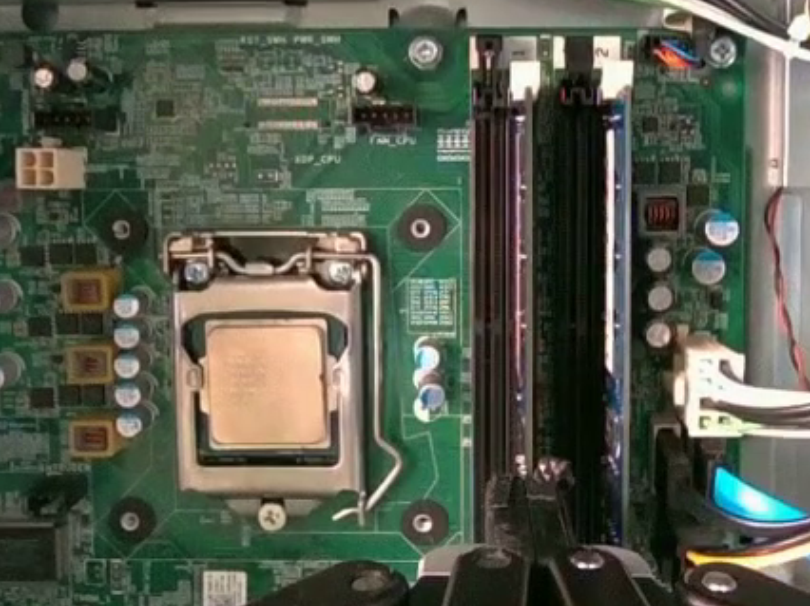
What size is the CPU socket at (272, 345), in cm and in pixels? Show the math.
Actual size ~ 6.7 cm
Endpoints: (272, 232), (272, 496)
Size in pixels = 496 - 232 = 264 px
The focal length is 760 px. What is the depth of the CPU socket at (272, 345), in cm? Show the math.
Depth = focal length * actual size / size in pixels = 760 * 6.7 / 264 = 19.3 cm
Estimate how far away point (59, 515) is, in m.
0.192
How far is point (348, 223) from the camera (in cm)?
19.0
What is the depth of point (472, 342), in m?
0.186
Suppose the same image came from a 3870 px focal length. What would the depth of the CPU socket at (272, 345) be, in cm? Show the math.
Depth = focal length * actual size / size in pixels = 3870 * 6.7 / 264 = 98.2 cm
